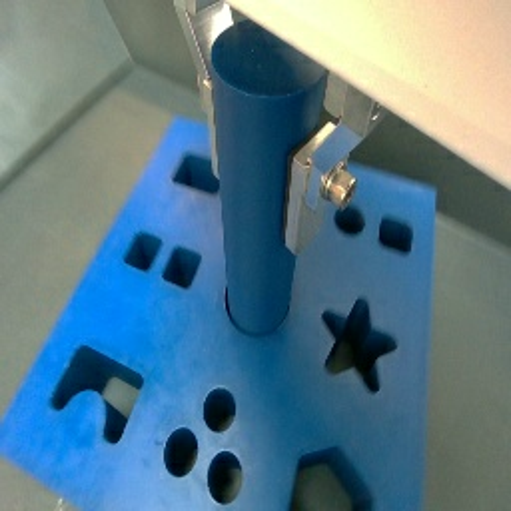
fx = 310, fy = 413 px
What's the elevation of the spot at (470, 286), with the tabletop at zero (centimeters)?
about 0.0 cm
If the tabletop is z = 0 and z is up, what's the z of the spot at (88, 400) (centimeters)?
about 5.0 cm
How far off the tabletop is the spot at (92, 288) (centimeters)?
about 4.9 cm
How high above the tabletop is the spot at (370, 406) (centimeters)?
about 5.0 cm
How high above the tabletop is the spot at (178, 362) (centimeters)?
about 5.0 cm
